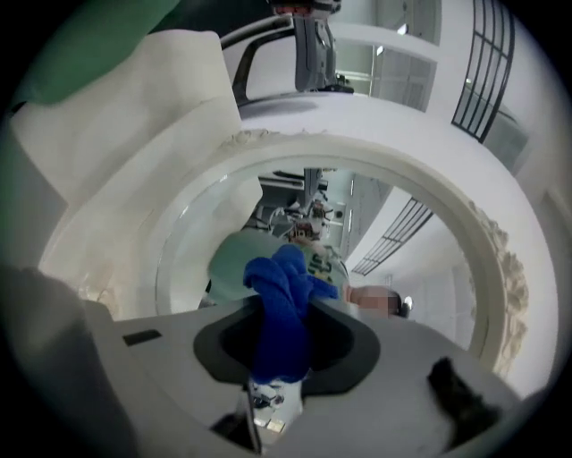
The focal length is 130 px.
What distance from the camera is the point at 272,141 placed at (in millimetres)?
277

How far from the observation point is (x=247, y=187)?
72.3cm

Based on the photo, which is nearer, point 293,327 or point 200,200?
point 293,327

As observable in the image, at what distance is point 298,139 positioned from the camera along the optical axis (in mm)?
273

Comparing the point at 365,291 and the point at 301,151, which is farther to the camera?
the point at 365,291

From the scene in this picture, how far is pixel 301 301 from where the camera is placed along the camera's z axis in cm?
9.0

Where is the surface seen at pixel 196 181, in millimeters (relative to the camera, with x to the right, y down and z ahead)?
(-186, -100, 236)

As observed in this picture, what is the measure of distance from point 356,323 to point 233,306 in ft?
0.244

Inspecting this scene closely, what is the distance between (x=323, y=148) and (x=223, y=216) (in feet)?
1.716

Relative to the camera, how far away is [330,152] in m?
0.267

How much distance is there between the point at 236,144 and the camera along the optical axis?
31.1 cm

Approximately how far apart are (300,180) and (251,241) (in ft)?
1.667

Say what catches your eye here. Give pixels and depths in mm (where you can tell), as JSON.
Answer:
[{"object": "cloth", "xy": [281, 313], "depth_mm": 81}, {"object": "glass", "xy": [224, 215]}]

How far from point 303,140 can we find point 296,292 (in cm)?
29.9

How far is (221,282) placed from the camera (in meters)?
0.560

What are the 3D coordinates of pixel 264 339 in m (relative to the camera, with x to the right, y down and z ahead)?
(-0.015, 0.073, 0.076)

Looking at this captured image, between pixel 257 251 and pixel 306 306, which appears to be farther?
pixel 257 251

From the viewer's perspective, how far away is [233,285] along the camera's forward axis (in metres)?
0.556
